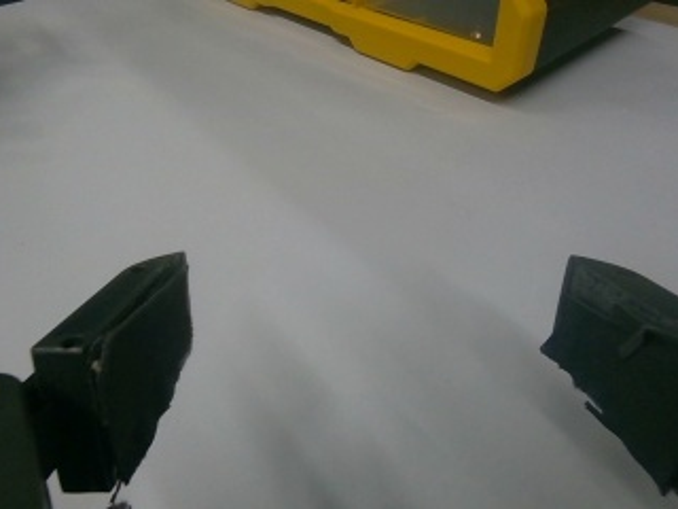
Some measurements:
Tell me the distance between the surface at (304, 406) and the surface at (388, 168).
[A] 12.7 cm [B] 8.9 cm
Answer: A
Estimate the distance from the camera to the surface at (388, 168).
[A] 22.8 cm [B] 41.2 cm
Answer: A
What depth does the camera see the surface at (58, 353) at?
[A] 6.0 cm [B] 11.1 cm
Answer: A
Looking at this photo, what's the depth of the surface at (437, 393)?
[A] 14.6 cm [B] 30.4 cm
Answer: A
